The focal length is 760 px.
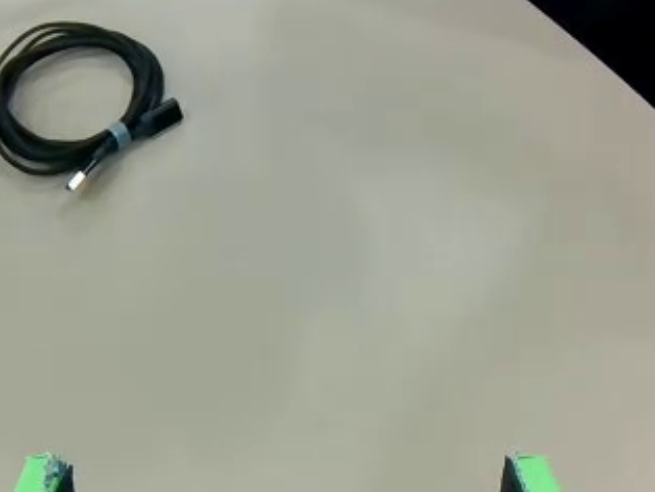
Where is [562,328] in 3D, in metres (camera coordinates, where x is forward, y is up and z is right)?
(0.482, -0.052, 0.155)

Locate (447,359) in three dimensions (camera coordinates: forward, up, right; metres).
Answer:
(0.465, -0.070, 0.075)

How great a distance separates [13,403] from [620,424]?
1.257 ft

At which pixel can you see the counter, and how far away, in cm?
(420, 257), 49.7 cm

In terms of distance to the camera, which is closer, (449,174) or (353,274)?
(353,274)

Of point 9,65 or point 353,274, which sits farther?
point 9,65

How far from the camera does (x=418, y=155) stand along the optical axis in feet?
1.76

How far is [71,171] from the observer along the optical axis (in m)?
0.51

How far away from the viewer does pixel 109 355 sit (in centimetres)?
44.9

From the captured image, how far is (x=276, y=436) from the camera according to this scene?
434 millimetres

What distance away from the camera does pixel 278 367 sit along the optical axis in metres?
0.46

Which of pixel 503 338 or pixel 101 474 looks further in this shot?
pixel 503 338

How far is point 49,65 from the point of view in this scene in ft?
1.82

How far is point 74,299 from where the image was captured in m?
0.47

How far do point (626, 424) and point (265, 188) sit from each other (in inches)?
11.29

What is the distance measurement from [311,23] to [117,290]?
26.9 centimetres

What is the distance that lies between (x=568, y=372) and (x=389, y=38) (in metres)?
0.29

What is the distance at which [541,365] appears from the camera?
0.47 m
